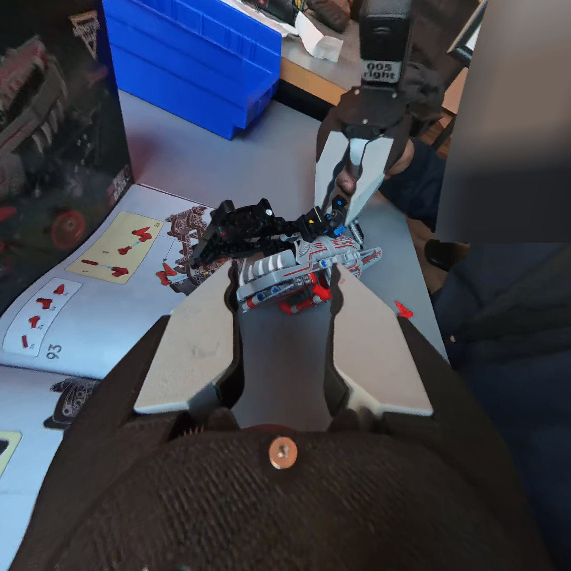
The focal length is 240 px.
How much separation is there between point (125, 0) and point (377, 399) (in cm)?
43.2

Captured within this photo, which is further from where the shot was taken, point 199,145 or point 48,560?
point 199,145

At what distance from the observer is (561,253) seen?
216 millimetres

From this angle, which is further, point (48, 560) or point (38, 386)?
point (38, 386)

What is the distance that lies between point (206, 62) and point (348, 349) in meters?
0.370

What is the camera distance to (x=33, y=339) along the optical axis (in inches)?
5.43

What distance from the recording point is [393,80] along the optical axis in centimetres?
24.8

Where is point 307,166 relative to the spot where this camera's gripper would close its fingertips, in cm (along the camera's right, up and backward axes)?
(3.7, 18.1, -24.4)

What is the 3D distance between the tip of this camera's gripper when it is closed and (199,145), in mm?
273

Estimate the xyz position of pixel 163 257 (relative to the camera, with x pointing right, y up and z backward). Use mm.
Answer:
(-108, 24, -212)

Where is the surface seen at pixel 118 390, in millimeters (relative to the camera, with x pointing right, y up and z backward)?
(-46, -29, -66)

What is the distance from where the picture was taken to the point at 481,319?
0.893 ft

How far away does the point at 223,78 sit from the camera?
29.3cm

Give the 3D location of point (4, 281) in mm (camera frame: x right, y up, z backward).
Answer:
(-156, 2, -133)

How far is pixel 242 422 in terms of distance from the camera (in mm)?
166

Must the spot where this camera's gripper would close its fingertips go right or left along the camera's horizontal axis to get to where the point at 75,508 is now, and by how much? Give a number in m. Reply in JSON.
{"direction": "left", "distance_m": 0.040}

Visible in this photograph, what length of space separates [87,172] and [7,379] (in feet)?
0.461

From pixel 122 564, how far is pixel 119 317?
0.154m

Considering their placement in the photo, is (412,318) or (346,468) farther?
(412,318)

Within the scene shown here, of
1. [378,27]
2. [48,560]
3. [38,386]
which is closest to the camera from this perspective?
[48,560]

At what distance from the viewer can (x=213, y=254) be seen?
17.7 cm

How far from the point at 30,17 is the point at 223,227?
4.92 inches

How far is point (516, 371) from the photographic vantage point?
251 millimetres

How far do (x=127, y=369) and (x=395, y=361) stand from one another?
8.1cm

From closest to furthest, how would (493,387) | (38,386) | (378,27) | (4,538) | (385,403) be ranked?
(385,403) < (4,538) < (38,386) < (378,27) < (493,387)

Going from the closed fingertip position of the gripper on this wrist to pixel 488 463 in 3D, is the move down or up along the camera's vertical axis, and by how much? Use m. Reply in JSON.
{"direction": "down", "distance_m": 0.053}

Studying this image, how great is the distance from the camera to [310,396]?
19.2 centimetres
